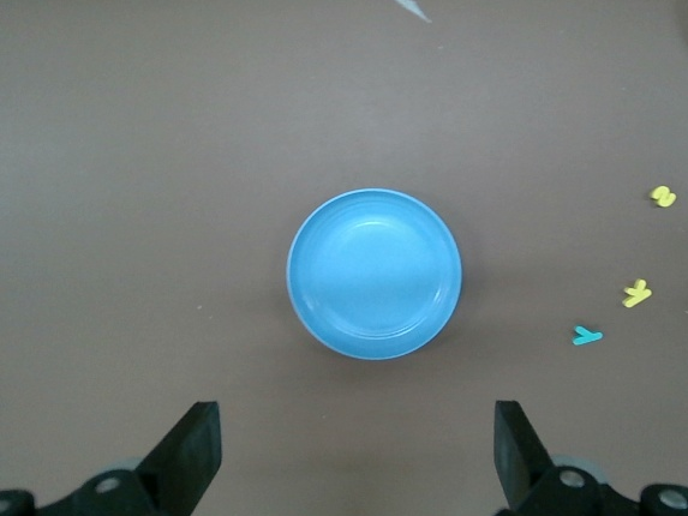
How far in front of the end effector tip, along its axis, is the blue plate at pixel [375, 265]?
38.1cm
